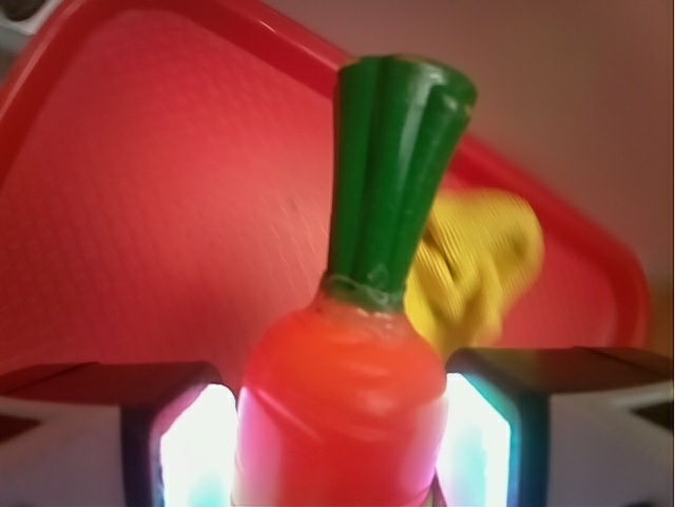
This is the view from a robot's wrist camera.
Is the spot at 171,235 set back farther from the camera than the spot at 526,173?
Nope
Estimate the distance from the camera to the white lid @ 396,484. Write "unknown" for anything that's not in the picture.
unknown
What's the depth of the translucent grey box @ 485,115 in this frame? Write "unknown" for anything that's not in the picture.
unknown
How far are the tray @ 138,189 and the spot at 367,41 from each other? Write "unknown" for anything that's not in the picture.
Approximately 0.142 m.
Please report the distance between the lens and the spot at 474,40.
0.197 m, roughly.
